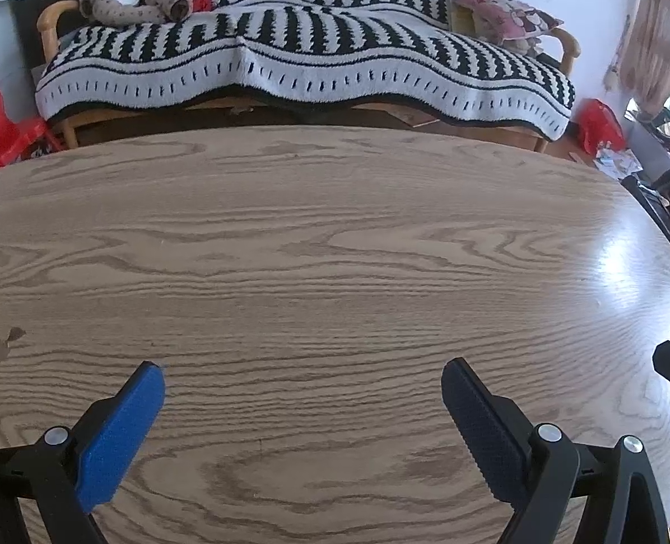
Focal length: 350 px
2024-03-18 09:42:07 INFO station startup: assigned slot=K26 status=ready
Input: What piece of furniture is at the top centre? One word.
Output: Sofa
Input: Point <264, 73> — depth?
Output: ~71.2 cm
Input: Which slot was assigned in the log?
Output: The assigned slot was K26.
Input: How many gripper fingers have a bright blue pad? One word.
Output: One
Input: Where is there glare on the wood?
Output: On the right side
